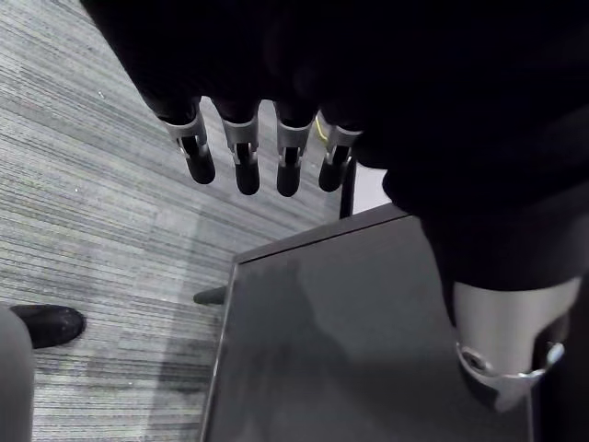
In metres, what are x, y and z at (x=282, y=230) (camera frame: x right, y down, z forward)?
(-0.054, 0.008, 0.760)

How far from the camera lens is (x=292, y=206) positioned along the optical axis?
0.793 m

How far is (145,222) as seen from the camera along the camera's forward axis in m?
0.569

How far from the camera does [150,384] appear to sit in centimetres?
53.1

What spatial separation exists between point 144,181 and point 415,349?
0.592 metres

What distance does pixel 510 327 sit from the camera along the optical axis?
82mm

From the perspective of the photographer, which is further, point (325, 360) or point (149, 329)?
point (149, 329)

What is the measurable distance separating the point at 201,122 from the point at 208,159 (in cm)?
2.2

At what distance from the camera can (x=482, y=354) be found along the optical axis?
0.095 m

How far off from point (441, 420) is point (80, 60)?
78.6 centimetres

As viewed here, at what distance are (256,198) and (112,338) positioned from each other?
422 mm

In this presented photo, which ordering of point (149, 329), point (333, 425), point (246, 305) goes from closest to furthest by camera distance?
1. point (333, 425)
2. point (246, 305)
3. point (149, 329)

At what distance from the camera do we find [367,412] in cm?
19.9

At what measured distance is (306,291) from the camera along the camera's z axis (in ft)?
0.973

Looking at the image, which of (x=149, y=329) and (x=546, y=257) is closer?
(x=546, y=257)

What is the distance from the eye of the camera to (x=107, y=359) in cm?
50.0

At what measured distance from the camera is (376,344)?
0.209m

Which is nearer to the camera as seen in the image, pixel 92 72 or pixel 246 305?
pixel 246 305

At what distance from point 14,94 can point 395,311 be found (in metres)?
0.706

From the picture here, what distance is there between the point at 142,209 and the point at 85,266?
0.469ft

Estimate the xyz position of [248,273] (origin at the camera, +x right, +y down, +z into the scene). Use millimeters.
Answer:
(-78, 69, 411)

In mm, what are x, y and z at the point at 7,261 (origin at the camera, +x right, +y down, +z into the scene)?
(-478, 56, 444)

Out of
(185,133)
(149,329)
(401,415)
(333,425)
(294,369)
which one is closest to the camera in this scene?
(185,133)
